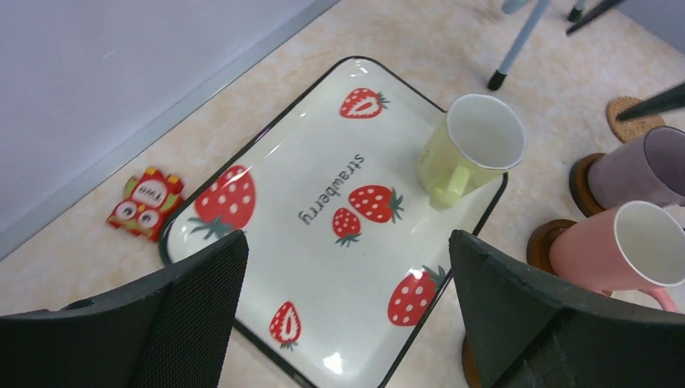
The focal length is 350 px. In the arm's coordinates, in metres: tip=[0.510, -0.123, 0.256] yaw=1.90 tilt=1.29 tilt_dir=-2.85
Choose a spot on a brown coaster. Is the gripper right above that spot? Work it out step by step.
Brown coaster: pixel (577, 173)
Going straight down, the gripper lands at: (319, 303)
Error right in the image ≈ 0.339 m
Error up in the image ≈ 0.173 m
Image right, in the arm's axes = (cos(yaw), sin(yaw)) = (cos(1.90), sin(1.90)) = (-0.323, 0.946)
Image up, in the arm's axes = (-sin(yaw), cos(yaw)) = (-0.946, -0.323)
Move = error right × image right + error up × image up = 0.339 × (-0.323, 0.946) + 0.173 × (-0.946, -0.323) = (-0.273, 0.265) m
Goal = tip + move = (0.510, -0.123) + (-0.273, 0.265) = (0.237, 0.142) m
Distance to move = √((-0.273)² + 0.265²) = 0.380 m
Lined up (within 0.02 m)? 0.380 ≥ 0.02, so no
